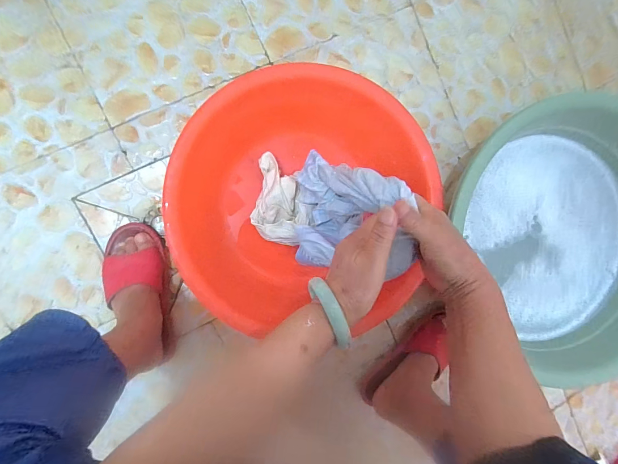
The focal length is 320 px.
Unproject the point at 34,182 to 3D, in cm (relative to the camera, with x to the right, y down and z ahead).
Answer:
(-45.8, -8.2, 54.1)

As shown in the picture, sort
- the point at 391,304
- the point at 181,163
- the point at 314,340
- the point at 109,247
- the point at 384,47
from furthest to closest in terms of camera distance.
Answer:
the point at 384,47 > the point at 109,247 > the point at 391,304 > the point at 181,163 > the point at 314,340

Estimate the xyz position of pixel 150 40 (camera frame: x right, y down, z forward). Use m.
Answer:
(-0.272, -0.329, 0.556)

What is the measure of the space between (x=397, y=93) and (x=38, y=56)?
62.1 cm

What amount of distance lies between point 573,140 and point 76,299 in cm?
92.3

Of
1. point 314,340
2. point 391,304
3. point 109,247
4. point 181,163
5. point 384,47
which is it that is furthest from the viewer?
point 384,47

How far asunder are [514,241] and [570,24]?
19.41 inches

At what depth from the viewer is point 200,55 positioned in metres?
0.571

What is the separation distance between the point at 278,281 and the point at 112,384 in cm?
31.6

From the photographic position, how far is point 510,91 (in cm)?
65.8

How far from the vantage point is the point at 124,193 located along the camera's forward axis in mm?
566

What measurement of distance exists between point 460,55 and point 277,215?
1.586ft

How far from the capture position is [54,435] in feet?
0.728

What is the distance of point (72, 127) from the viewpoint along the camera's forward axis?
1.786ft

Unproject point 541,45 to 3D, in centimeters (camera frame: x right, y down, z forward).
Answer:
(47.6, -38.2, 66.4)

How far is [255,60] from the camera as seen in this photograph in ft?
1.921

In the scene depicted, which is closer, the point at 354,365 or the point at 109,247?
the point at 109,247

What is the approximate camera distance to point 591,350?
2.004ft

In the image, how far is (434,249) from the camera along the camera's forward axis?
0.329 meters

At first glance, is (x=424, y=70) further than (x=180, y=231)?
Yes

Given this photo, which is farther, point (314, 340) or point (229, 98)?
point (229, 98)

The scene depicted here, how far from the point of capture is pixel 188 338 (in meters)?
0.593

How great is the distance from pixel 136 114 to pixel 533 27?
2.603 feet
